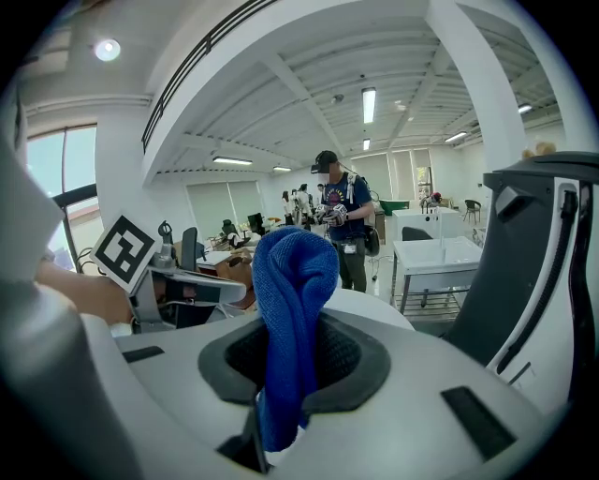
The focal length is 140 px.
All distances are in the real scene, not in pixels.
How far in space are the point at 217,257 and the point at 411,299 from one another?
2394 mm

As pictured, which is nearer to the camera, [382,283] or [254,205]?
[382,283]

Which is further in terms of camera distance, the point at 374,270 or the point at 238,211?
the point at 238,211

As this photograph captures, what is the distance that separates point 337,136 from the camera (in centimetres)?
352.6

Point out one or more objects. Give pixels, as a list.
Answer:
- cloth (290, 281)

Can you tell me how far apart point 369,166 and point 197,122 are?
5267mm

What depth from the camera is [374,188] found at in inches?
186.55

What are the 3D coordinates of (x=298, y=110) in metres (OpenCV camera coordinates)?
(0.022, -2.309, 2.055)

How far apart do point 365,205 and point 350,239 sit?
1.067 ft

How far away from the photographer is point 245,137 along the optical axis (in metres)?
2.67

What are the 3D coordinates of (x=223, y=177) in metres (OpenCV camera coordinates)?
(-2.652, -2.158, 4.545)

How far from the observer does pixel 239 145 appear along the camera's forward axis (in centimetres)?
287.1

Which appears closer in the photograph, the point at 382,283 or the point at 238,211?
the point at 382,283

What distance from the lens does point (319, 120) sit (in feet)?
7.43

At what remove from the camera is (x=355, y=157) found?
185.47 inches

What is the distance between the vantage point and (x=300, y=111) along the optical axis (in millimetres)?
2090

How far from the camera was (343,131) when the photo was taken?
3256mm

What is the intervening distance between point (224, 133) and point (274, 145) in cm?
164.1
